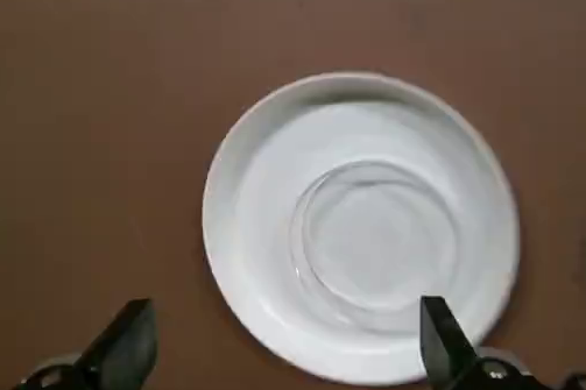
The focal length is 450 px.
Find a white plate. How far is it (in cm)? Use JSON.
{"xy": [357, 200], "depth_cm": 28.0}
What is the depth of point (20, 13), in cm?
34.0
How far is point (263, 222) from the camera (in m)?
0.298
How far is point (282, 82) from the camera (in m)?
0.287
